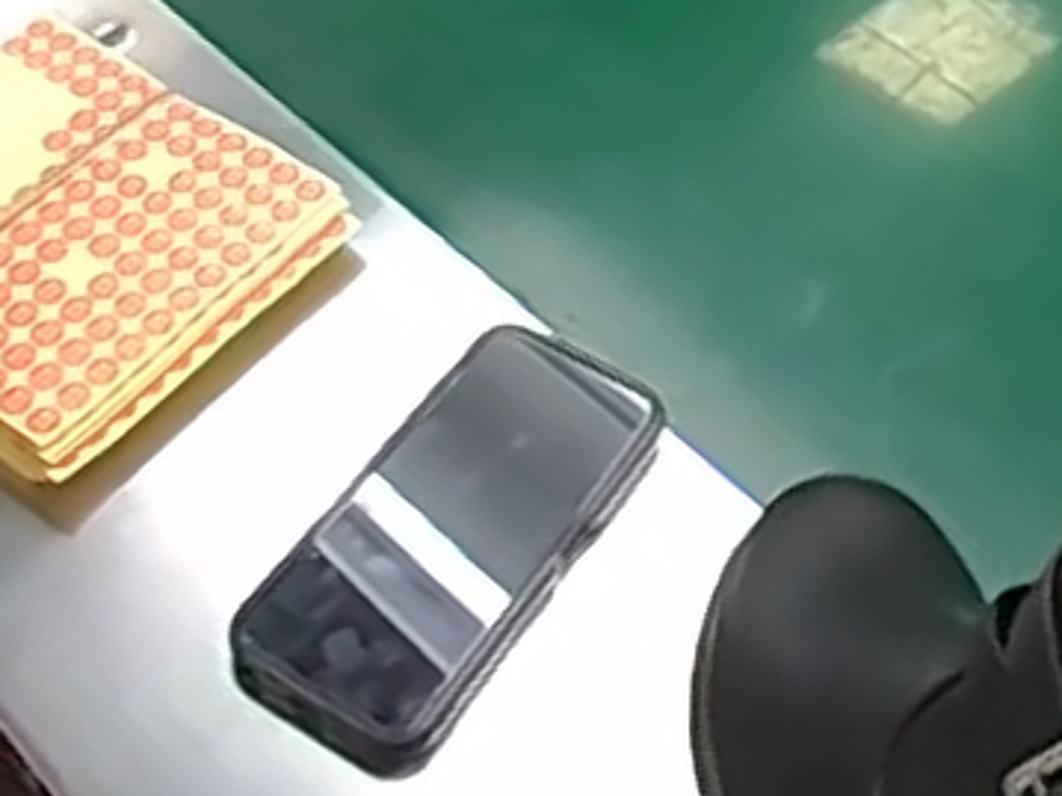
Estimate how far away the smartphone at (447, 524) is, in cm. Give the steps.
Edges: (583, 351), (297, 730)
Actual span across the view ≈ 16.6 cm
Span in the image = √((583 - 297)² + (730 - 351)²) = 475 px
Focal length ≈ 1790 px
Depth = focal length × actual span / span in the image = 1790 × 16.6 / 475 = 62.6 cm
